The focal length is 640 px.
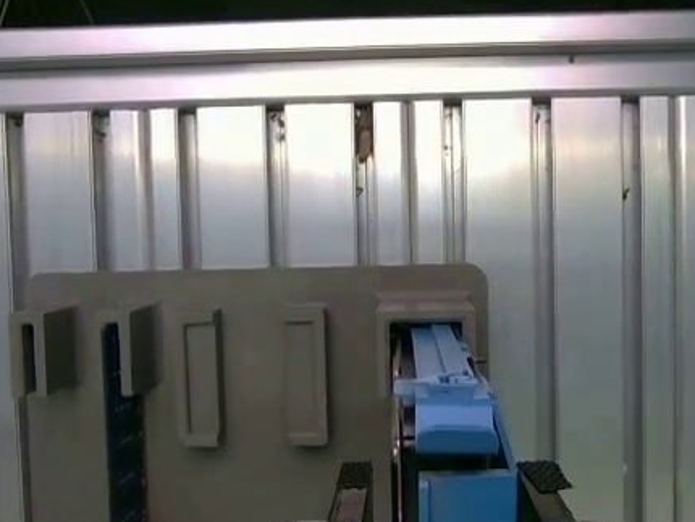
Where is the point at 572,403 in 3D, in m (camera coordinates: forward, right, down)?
(0.286, 0.103, 0.065)

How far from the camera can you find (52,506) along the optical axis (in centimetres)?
30.7

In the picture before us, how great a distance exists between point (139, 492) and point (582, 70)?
27.1 centimetres

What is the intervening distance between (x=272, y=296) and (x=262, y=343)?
21mm

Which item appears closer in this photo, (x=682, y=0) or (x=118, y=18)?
(x=682, y=0)

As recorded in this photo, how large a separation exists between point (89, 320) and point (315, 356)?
10.4cm

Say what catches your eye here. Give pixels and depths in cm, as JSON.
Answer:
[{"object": "disk", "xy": [461, 519], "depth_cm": 12.6}]

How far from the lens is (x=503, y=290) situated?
0.286m

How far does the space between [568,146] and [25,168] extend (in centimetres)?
24.8

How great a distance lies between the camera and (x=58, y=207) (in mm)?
304

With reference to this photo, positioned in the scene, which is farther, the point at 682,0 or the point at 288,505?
the point at 682,0

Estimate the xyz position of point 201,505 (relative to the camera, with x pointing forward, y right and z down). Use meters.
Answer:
(0.297, -0.065, 0.110)

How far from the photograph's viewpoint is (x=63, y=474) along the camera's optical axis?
0.305 m

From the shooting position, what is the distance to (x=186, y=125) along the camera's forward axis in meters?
0.299

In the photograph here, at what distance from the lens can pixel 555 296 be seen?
28.4cm

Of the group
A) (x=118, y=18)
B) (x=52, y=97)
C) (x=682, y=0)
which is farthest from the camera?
(x=118, y=18)

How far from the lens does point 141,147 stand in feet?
0.982

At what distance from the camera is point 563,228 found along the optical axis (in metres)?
0.282
